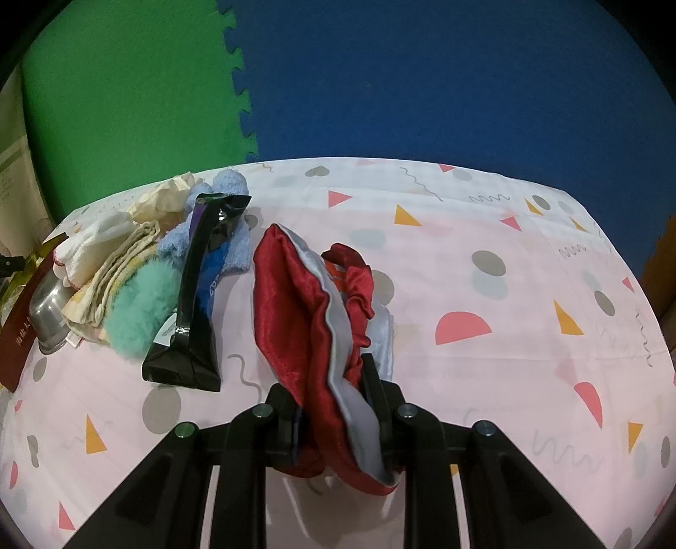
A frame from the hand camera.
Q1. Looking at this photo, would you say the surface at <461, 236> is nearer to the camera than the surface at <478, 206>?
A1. Yes.

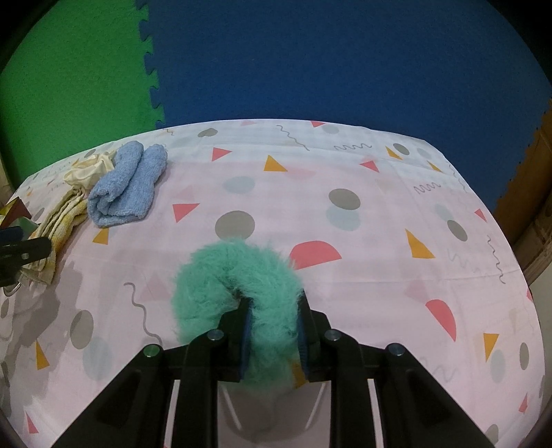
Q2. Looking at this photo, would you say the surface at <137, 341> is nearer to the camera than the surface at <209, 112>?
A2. Yes.

